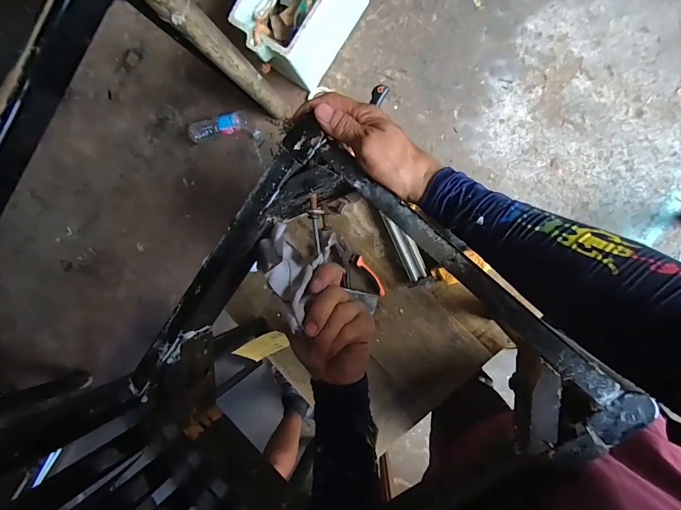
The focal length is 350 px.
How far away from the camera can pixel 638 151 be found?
1176 millimetres

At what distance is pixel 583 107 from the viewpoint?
119.6cm

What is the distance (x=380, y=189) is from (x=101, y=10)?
0.82 metres

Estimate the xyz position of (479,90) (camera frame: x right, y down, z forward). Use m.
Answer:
(0.488, -0.581, 1.226)

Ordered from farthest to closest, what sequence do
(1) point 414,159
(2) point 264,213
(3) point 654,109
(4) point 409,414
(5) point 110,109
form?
(5) point 110,109
(3) point 654,109
(4) point 409,414
(2) point 264,213
(1) point 414,159

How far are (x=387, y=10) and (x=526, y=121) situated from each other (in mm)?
639

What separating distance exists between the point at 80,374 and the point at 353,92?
158.4 centimetres

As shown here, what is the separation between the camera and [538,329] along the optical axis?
0.31m

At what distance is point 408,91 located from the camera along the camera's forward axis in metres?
1.27

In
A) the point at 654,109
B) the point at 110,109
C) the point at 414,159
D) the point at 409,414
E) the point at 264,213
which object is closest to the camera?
the point at 414,159

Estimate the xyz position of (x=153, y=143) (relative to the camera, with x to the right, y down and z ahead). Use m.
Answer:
(-0.768, -0.459, 1.430)

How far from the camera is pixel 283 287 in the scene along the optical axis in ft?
1.14

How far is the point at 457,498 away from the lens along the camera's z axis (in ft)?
1.19

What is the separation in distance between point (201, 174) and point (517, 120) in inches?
47.87

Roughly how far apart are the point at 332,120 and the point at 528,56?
48.00 inches

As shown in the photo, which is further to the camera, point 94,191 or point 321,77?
point 94,191

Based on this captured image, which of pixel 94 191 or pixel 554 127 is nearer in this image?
pixel 554 127

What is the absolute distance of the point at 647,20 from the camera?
1159 millimetres

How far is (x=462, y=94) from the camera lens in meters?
1.24

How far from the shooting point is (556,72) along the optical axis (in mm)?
1199

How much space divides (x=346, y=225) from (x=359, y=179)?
0.43 m

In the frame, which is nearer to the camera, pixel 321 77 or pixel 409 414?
pixel 409 414

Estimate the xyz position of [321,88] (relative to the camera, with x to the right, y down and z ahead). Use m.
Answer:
(-0.069, -0.614, 1.283)
